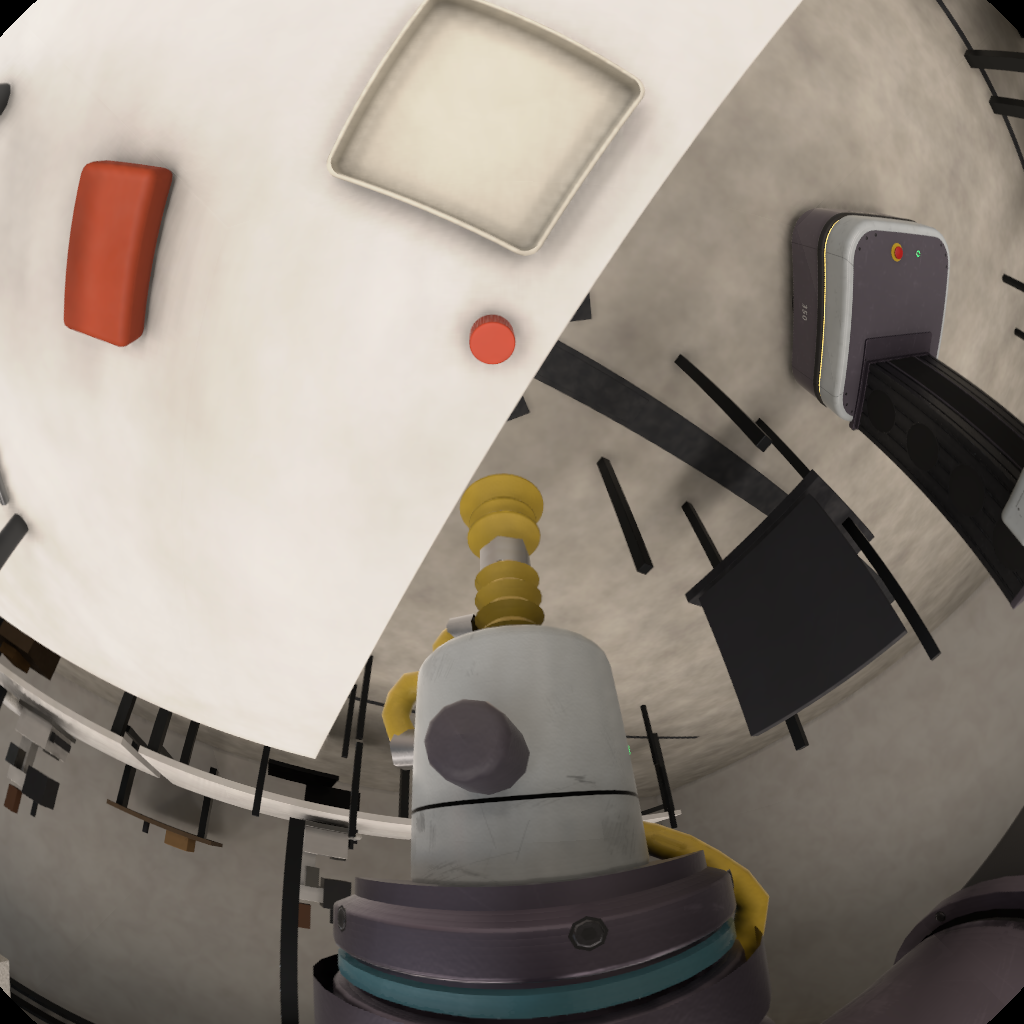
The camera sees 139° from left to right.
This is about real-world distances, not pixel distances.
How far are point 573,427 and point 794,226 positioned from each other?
87.4cm

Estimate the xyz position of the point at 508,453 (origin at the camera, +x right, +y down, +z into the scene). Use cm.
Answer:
(-1.0, -16.7, 119.7)

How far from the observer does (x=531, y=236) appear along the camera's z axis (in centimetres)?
20.7

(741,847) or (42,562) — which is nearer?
(42,562)

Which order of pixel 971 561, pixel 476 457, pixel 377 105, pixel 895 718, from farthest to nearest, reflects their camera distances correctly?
1. pixel 895 718
2. pixel 971 561
3. pixel 476 457
4. pixel 377 105

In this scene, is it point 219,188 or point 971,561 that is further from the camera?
point 971,561

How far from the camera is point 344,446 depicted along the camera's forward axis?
298mm

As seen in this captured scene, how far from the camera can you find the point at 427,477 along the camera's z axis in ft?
1.059

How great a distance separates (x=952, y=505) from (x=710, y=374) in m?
0.743

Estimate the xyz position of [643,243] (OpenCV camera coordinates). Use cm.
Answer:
(31.1, -63.5, 82.3)

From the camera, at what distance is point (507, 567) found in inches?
3.85

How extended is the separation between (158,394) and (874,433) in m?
1.362

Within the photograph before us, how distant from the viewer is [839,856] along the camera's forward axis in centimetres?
262.8

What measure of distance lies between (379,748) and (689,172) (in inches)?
146.68

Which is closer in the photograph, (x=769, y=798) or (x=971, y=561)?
(x=971, y=561)

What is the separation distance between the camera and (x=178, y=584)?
39.2 cm

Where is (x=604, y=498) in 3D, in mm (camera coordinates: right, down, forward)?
(297, -43, 1330)

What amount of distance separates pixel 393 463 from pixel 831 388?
1.099m

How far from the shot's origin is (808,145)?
1.944 ft

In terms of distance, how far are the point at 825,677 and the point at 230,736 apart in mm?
4323

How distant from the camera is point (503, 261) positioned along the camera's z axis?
0.222 meters

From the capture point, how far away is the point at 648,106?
155 millimetres

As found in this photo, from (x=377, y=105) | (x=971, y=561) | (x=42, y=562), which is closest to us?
(x=377, y=105)
